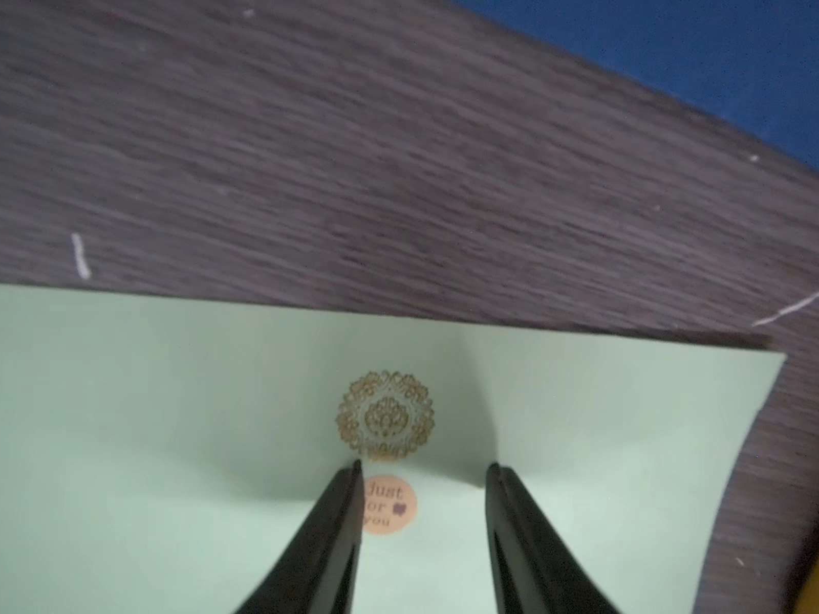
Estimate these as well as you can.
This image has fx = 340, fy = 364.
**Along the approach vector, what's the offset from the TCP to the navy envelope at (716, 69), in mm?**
32 mm.

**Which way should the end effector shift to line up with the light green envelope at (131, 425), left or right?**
Left.

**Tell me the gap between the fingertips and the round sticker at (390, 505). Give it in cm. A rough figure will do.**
1 cm.

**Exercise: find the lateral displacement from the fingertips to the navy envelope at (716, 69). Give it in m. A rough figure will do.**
Right 0.07 m.

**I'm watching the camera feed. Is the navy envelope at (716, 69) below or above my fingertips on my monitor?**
Above.

